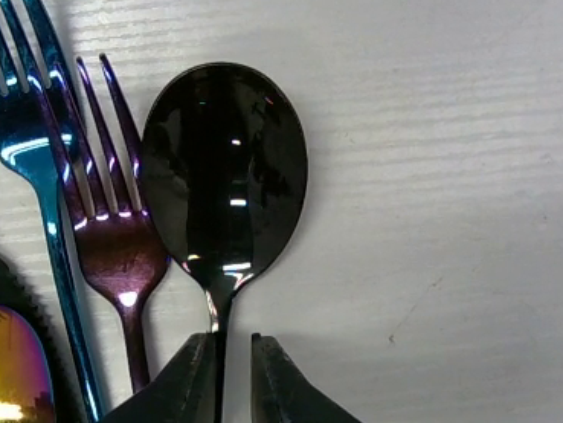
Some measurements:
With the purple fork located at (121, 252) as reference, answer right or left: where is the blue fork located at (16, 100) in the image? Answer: Left
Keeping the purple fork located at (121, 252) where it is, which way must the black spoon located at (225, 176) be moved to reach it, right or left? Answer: Left
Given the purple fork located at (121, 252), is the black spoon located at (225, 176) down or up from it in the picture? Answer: Up
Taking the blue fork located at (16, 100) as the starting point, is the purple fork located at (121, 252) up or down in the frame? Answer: Down
